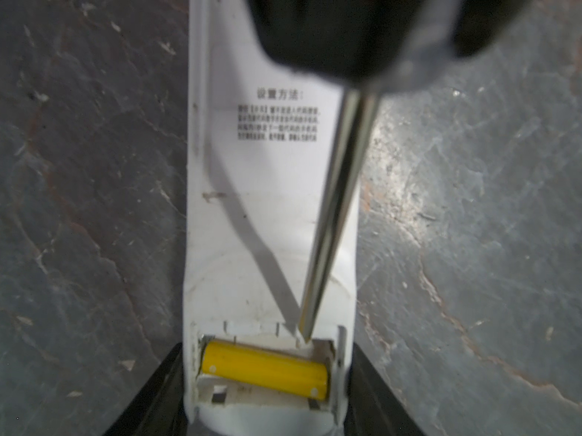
Query: Left/right offset of the yellow battery with respect to the end effector?
Result: 0.4 centimeters to the right.
